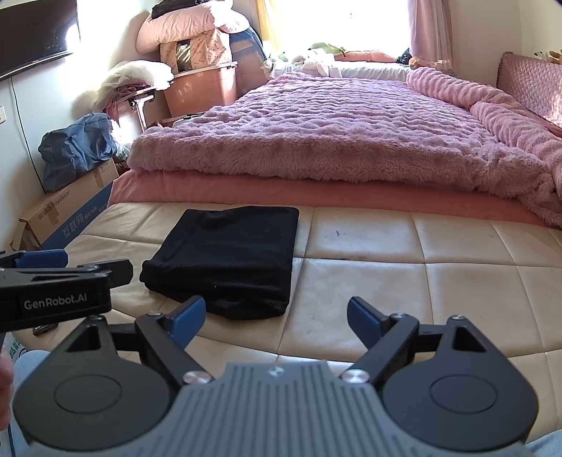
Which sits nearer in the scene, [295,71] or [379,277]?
[379,277]

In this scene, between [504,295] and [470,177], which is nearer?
[504,295]

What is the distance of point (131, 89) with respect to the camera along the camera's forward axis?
1383 mm

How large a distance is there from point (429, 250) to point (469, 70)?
2269 mm

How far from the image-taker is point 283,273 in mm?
428

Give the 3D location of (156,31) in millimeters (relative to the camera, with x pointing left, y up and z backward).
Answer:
(947, 1520, -1483)

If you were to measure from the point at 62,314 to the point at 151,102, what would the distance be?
2132 millimetres

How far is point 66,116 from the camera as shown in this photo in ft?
3.844

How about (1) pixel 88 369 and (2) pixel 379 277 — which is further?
(2) pixel 379 277

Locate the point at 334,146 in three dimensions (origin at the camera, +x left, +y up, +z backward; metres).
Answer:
(-0.125, 0.193, -0.602)

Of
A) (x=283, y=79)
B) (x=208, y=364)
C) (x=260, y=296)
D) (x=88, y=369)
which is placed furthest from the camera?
(x=283, y=79)

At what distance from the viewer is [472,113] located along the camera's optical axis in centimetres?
107.2

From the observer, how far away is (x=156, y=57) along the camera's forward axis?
1725 millimetres

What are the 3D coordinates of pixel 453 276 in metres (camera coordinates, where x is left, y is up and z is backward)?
(-0.286, -0.079, -0.373)

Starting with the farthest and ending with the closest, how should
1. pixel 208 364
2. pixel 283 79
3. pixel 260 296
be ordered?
pixel 283 79 → pixel 260 296 → pixel 208 364

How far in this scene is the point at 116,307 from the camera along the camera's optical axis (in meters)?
0.393

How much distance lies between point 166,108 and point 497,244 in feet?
7.803

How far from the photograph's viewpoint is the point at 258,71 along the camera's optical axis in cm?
210.2

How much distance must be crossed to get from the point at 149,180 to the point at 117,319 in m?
0.498

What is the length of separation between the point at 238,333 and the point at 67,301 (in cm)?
25.9

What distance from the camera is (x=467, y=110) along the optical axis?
114.9cm

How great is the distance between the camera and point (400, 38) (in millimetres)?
1922

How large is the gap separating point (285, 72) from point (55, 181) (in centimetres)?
195.1
